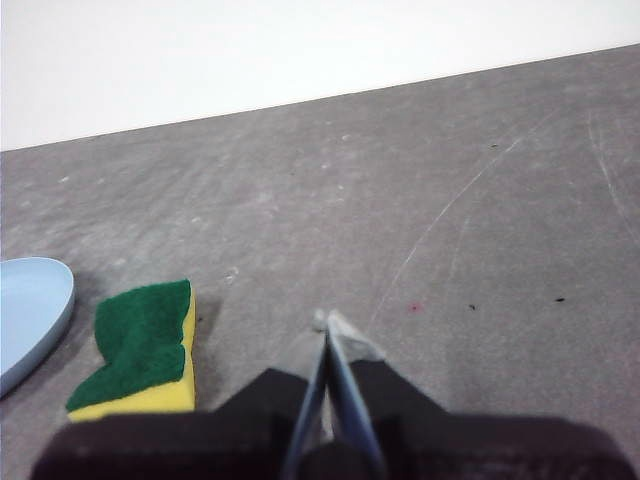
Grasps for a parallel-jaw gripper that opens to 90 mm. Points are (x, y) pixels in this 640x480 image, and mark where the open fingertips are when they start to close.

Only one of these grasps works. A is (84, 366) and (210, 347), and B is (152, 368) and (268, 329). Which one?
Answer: A

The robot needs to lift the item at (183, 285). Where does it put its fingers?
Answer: [[85, 370], [210, 341]]

